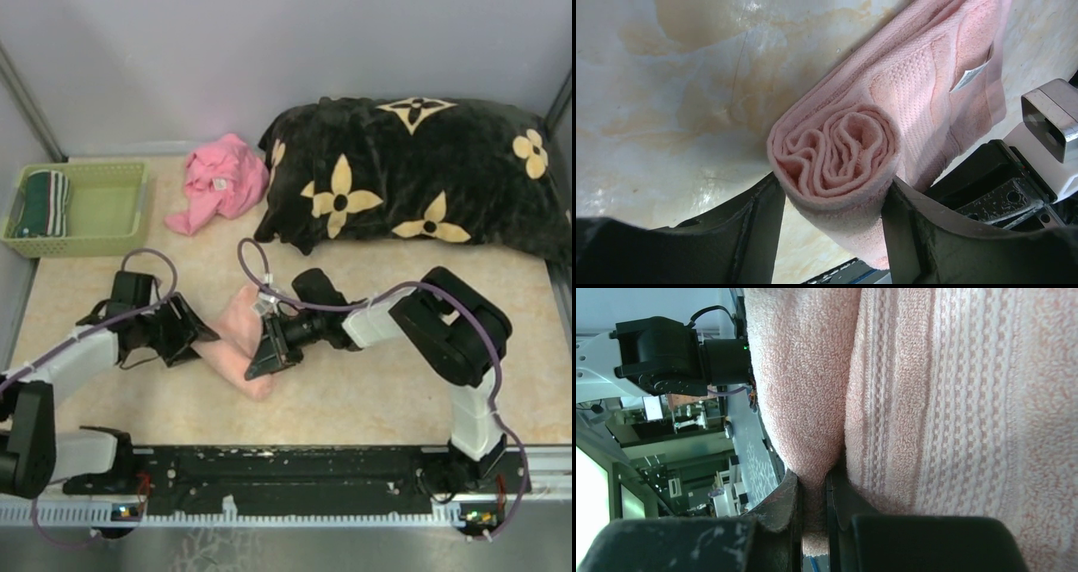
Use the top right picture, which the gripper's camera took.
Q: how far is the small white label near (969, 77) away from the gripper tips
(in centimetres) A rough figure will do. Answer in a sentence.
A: The small white label near (969, 77) sits 14 centimetres from the gripper's fingertips.
